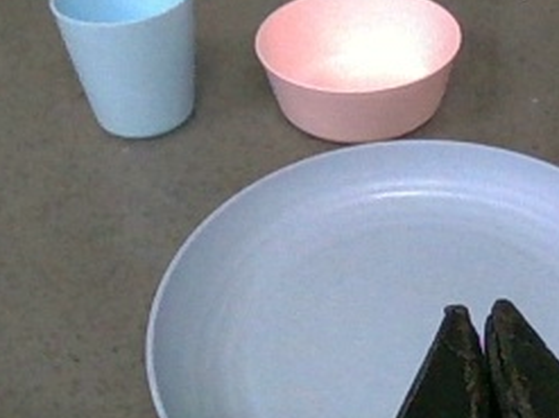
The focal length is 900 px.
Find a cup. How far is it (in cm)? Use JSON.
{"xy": [130, 64], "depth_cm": 48.5}
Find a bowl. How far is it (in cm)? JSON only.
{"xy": [356, 59], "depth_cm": 58.0}
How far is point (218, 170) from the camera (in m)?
0.498
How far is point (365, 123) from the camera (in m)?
0.499
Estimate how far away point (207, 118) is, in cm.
54.1
